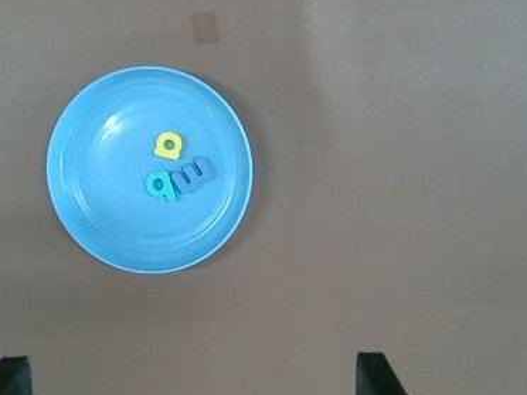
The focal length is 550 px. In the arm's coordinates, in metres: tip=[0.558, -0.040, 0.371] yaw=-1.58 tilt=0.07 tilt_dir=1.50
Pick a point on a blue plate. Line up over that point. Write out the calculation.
Blue plate: at (108, 201)
Where the gripper would land: (247, 192)
Gap right in the picture ≈ -0.139 m
Gap up in the picture ≈ -0.011 m
Picture right, in the arm's axes = (cos(yaw), sin(yaw)) = (cos(-1.58), sin(-1.58)) = (-0.009, -1.000)
Picture up, in the arm's axes = (-sin(yaw), cos(yaw)) = (1.000, -0.009)
Move = gap right * picture right + gap up * picture up = -0.139 * (-0.009, -1.000) + (-0.011) * (1.000, -0.009) = (-0.010, 0.139) m
New position = tip + move = (0.558, -0.040) + (-0.010, 0.139) = (0.548, 0.099) m
Length of the move = sqrt((-0.010)^2 + 0.139^2) = 0.139 m
Lined up to begin with (within 0.02 m)? 0.139 >= 0.02, so no
